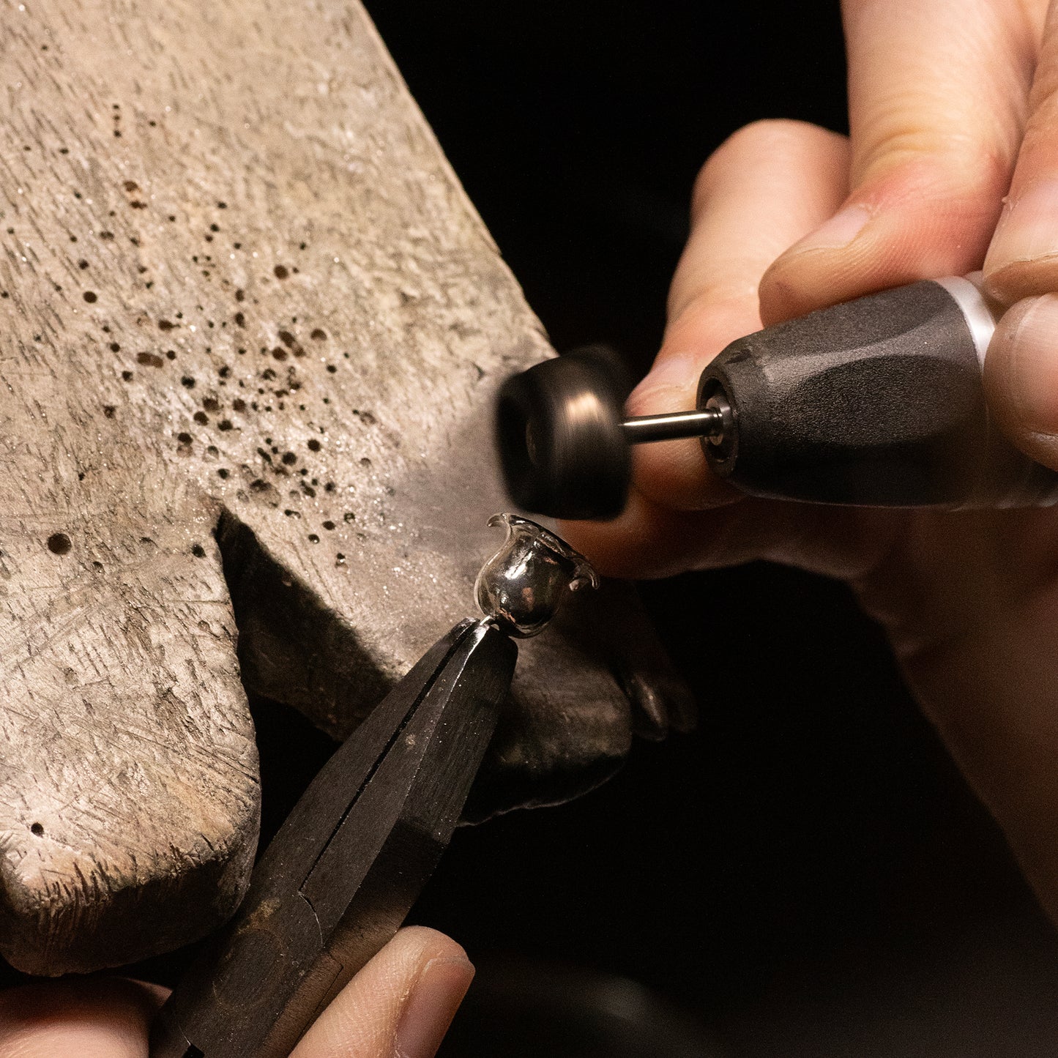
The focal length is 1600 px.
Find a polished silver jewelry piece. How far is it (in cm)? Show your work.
Pixel: (529, 577)
Endpoints: (497, 627), (554, 534)
Size in the image = √((554 - 497)² + (627 - 534)²) = 109 px
Physical size ≈ 1.1 cm
Depth = focal length × physical size / size in the image = 1600 × 1.1 / 109 = 16.1 cm
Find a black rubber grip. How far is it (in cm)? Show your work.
Pixel: (857, 404)
Endpoints: (698, 406), (982, 394)
Size in the image = √((982 - 698)² + (406 - 394)²) = 284 px
Physical size ≈ 2.7 cm
Depth = focal length × physical size / size in the image = 1600 × 2.7 / 284 = 15.2 cm
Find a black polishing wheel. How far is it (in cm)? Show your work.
Pixel: (566, 435)
Endpoints: (564, 518), (568, 352)
Size in the image = √((568 - 564)² + (518 - 352)²) = 166 px
Physical size ≈ 1.7 cm
Depth = focal length × physical size / size in the image = 1600 × 1.7 / 166 = 16.4 cm
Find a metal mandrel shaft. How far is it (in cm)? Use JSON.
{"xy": [673, 425], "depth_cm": 15.7}
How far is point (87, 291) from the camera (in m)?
0.176
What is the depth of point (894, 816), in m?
0.180
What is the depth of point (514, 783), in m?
0.168
